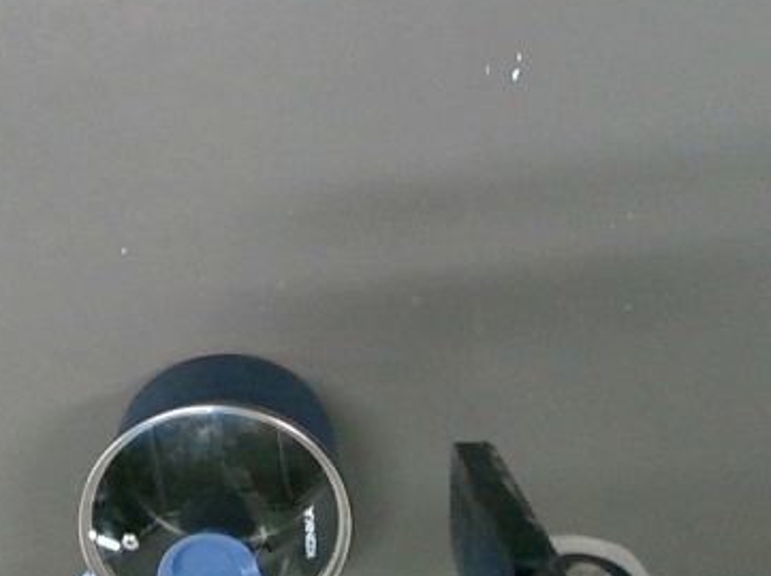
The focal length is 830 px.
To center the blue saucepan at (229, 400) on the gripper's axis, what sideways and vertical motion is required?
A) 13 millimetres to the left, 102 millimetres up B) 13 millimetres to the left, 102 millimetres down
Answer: B
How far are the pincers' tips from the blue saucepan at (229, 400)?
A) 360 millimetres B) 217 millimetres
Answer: A
